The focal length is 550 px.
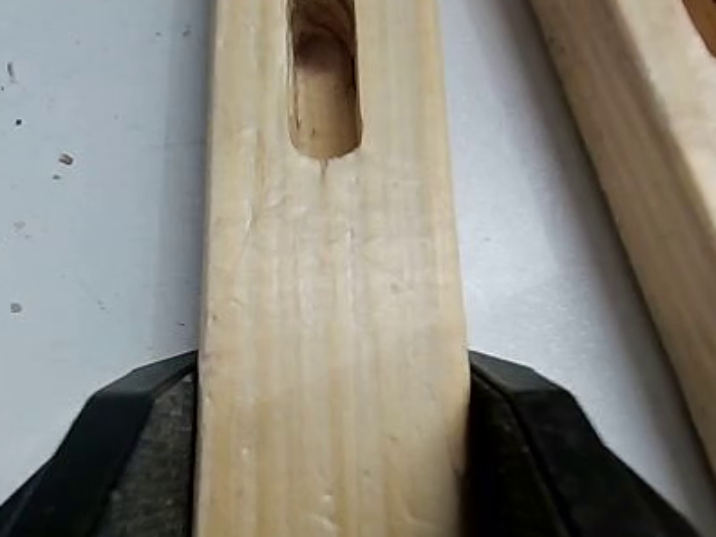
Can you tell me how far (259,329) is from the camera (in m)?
0.081

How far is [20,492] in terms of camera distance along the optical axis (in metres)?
0.057

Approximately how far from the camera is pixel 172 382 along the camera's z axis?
0.073 m

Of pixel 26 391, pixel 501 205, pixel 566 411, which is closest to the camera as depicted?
pixel 566 411

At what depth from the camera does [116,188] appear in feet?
0.375

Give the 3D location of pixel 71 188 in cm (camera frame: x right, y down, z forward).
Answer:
(-6.0, -1.7, 11.3)

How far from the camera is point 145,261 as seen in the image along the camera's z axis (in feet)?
0.359

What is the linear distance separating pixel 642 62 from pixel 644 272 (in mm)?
38

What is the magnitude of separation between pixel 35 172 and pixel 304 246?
0.068m

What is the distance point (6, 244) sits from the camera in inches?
4.24

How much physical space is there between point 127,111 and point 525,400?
0.336 ft

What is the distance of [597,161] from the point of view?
12.2 cm

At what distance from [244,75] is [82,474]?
0.229 ft

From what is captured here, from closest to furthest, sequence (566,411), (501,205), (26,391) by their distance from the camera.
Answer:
(566,411)
(26,391)
(501,205)

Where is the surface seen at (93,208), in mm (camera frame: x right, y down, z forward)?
(-55, -12, 112)

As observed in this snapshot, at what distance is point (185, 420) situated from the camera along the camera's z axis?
74 millimetres

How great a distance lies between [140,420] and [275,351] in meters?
0.022

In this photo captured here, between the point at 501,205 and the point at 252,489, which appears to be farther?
the point at 501,205

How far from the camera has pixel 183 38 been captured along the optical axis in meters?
0.130

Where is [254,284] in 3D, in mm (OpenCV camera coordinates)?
(-16, 3, 83)

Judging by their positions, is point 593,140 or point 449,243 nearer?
point 449,243

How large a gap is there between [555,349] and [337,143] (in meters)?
0.059

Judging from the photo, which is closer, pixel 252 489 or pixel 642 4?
pixel 252 489
